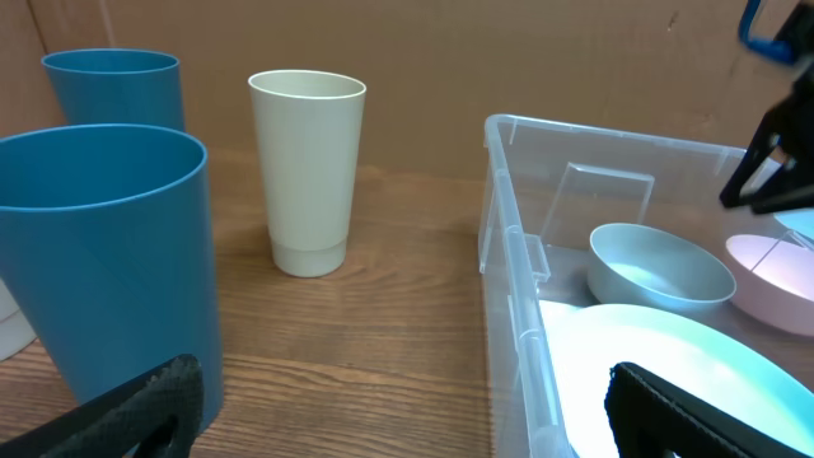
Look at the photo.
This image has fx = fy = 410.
### fingertips—the container located at (578, 177) distance?
The gap is 0.387 m.

### Sideways move to line up with the plate located at (608, 335), please.
Roughly 0.156 m right for the plate located at (608, 335).

### What's the offset between my fingertips and the blue cup located at (117, 84), per axis of my own frame?
0.206 m left, 0.037 m up and 0.235 m forward.

### Camera distance of the plate located at (608, 335)?
I'd say 0.319 m.

